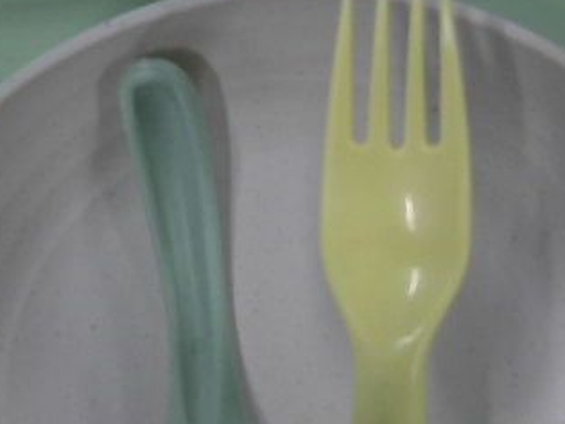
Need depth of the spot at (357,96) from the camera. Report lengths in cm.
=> Approx. 16.9 cm.
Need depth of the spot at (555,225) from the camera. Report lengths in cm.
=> Approx. 19.0 cm.
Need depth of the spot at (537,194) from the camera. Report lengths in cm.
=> Approx. 18.9 cm.
